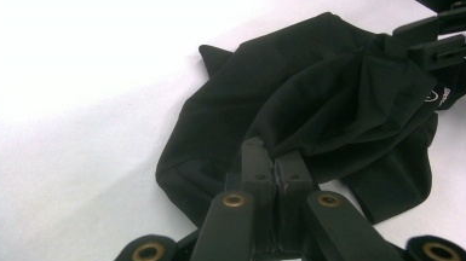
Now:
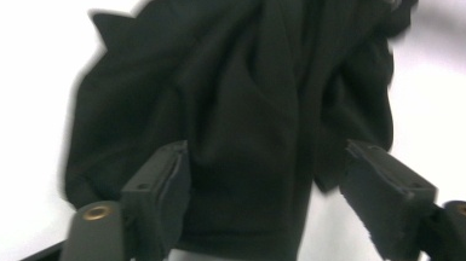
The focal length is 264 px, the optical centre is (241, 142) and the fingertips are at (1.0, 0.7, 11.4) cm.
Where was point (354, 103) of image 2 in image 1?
[400, 156]
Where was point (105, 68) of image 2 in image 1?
[205, 95]
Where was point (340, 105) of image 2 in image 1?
[390, 156]
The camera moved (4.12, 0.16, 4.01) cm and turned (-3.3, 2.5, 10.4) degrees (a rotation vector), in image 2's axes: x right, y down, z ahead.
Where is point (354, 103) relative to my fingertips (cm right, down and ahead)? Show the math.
Same point in image 1: (400, 156)
Lens distortion: small, but there's too little parallax to triangulate reliably
Estimated depth ≈ 17.6 cm
Right of the camera = (x - centre x) * depth / focal length = (354 - 241) * 17.6 / 264 = 7.5 cm
Down from the camera = (y - centre y) * depth / focal length = (103 - 142) * 17.6 / 264 = -2.6 cm
From the fingertips = (right, down, depth) - fingertips = (7.5, -2.6, 17.6) - (1.0, 0.7, 11.4) = (6.5, -3.3, 6.2) cm
If I closed now, would that point be between the fingertips? no
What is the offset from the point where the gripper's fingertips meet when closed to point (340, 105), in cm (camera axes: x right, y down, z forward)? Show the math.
Same point in image 1: (390, 156)
Lens distortion: small
With the camera's turn undone = (390, 156) rotated by (3.3, -2.5, -10.4) degrees = (374, 115)
Parallax in x = 374 - 340 = 34 px
Pixels from centre = 374 - 241 = 133 px
Depth = (focal length * move right - pixels from centre * move ahead) / parallax = (264 * 4.12 - 133 * 4.01) / 34 = (1087.68 - 533.33) / 34 = 554.35 / 34 = 16.3 cm
Right of the camera = (x - centre x) * depth / focal length = (340 - 241) * 16.3 / 264 = 6.1 cm
Down from the camera = (y - centre y) * depth / focal length = (105 - 142) * 16.3 / 264 = -2.3 cm
From the fingertips = (right, down, depth) - fingertips = (6.1, -2.3, 16.3) - (1.0, 0.7, 11.4) = (5.1, -3.0, 4.9) cm
If I closed now, would that point be between the fingertips? no
